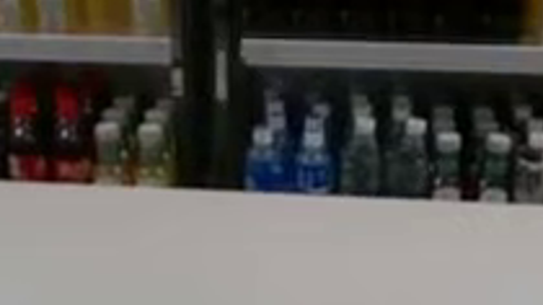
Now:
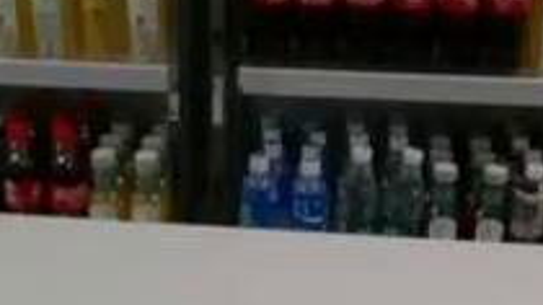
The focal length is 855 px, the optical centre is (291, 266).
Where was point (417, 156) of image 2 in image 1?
[420, 126]
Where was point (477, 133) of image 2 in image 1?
[479, 102]
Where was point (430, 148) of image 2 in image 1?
[433, 118]
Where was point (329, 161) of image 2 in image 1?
[332, 132]
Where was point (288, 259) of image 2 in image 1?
[298, 222]
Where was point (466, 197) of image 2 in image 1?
[470, 167]
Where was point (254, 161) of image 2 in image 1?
[258, 133]
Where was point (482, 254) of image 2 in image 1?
[489, 219]
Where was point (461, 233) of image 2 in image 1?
[465, 201]
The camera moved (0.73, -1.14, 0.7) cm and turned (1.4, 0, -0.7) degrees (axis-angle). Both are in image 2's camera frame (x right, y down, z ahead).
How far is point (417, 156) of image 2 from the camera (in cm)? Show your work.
Match in image 1: (420, 126)
Lens distortion: small
Without the rotation = (420, 126) rotated by (-1.4, 0, 0.7) degrees = (421, 149)
Disparity in y = 149 - 156 = -7 px, too small to triangulate
Depth by eye ~ 137.3 cm
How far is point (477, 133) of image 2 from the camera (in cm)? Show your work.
Match in image 1: (479, 102)
Lens distortion: small
Without the rotation = (479, 102) rotated by (-1.4, 0, 0.7) degrees = (480, 126)
Disparity in y = 126 - 133 = -7 px, too small to triangulate
Depth by eye ~ 154.4 cm
